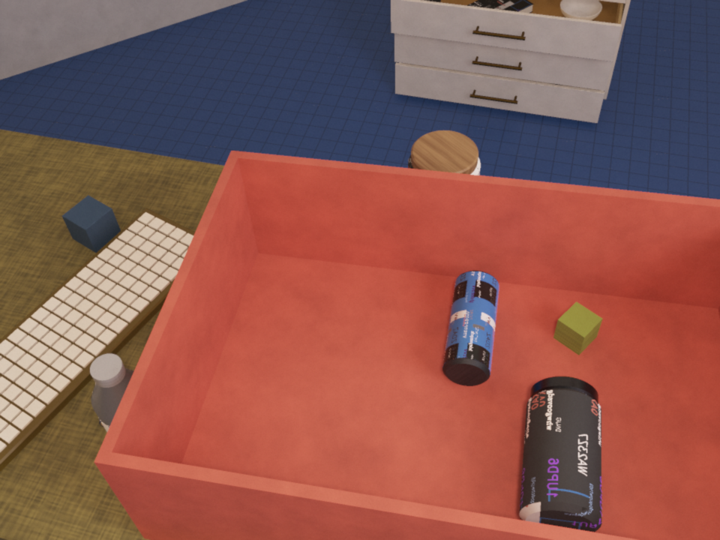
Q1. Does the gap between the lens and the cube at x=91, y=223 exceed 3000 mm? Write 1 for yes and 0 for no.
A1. 0

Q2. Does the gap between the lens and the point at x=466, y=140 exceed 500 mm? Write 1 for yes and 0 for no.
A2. 1

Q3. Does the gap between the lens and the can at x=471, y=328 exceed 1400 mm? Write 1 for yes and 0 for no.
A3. 0

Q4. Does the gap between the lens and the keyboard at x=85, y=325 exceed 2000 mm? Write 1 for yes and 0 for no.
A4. 0

